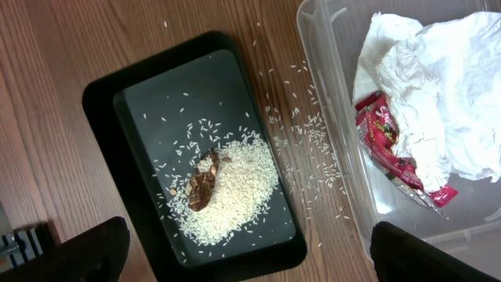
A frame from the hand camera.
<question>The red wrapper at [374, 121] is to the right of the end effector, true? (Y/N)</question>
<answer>Y</answer>
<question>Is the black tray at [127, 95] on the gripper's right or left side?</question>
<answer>Left</answer>
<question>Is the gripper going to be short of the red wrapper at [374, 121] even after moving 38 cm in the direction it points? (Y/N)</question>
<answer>N</answer>
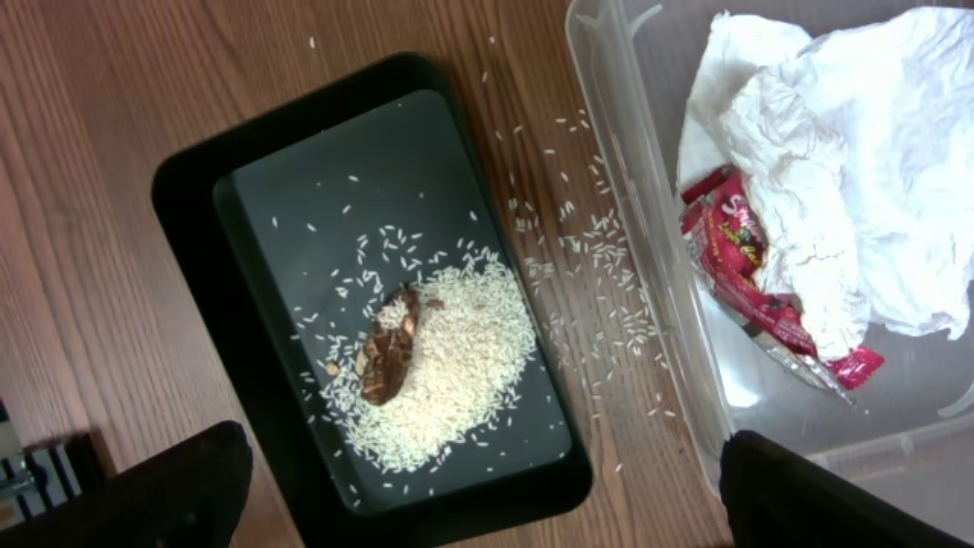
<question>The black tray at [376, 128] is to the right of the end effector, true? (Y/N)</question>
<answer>N</answer>
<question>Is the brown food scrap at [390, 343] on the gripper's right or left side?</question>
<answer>Left</answer>
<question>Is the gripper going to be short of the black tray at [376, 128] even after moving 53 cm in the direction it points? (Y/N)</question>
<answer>N</answer>
